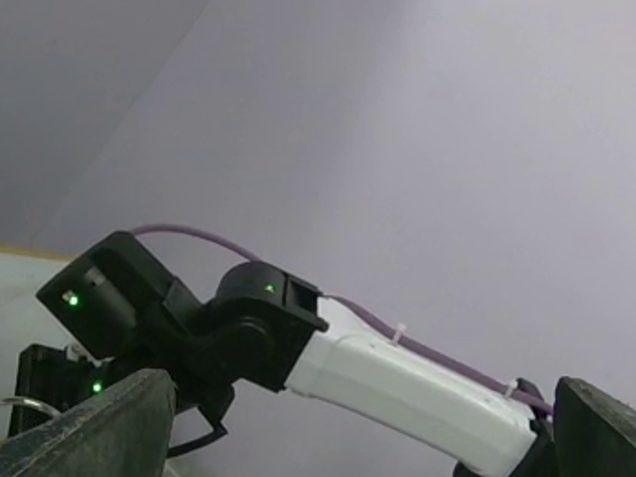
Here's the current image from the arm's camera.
the spot at x=98, y=299 distance to camera (metres)	0.459
point-to-point distance the spot at x=98, y=299–the spot at x=318, y=309 (metres)	0.141
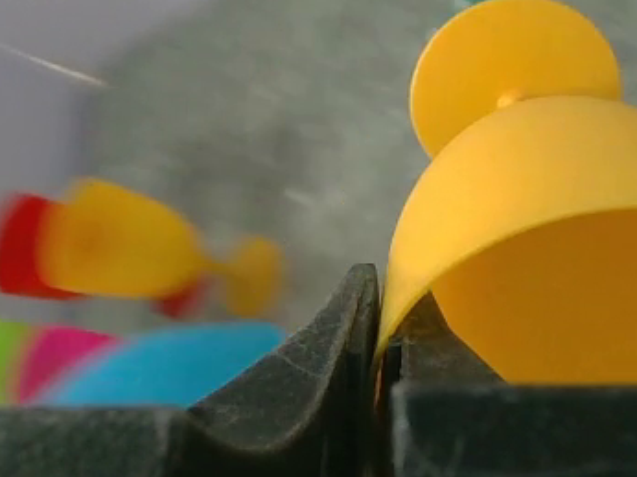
the spot at x=21, y=242 distance to camera (metres)	0.641
point-to-point distance the spot at x=11, y=155–the spot at x=446, y=87 (metres)	0.731
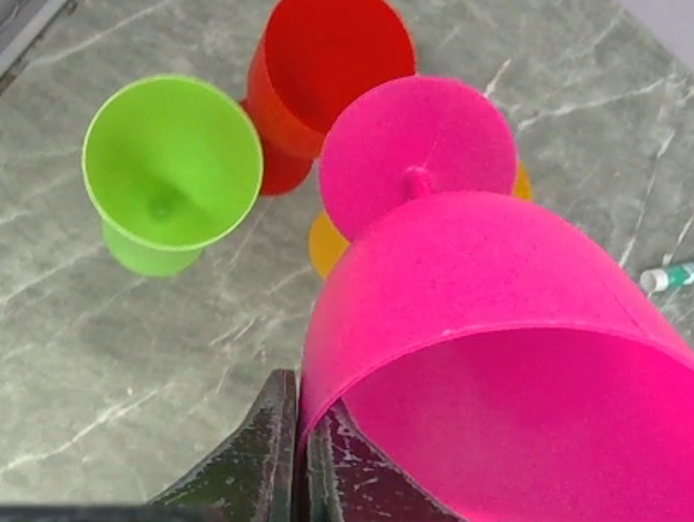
the spot at x=233, y=276 distance to camera (metres)	0.483
point-to-point distance the spot at x=162, y=93–the spot at x=64, y=261 (metres)	0.177
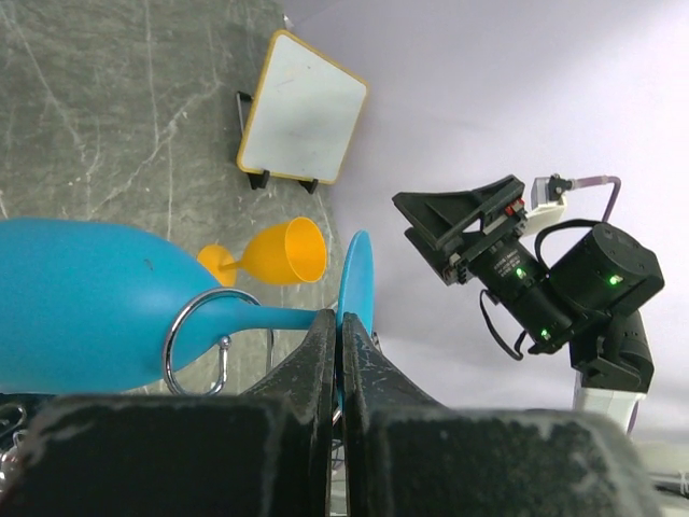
the spot at x=242, y=74 distance to camera (metres)	0.726
point-to-point distance the spot at x=292, y=29–the spot at x=102, y=310 (metres)	0.926
